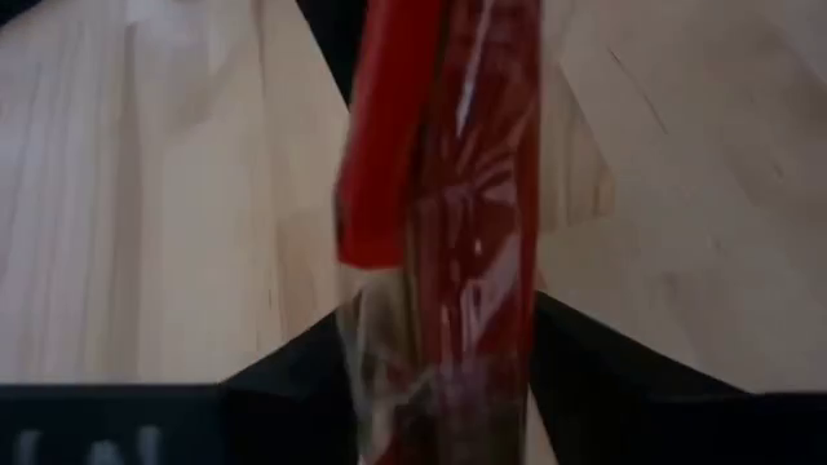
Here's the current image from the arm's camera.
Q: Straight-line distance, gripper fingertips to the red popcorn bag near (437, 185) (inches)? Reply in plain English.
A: I'd put it at 1.7 inches.
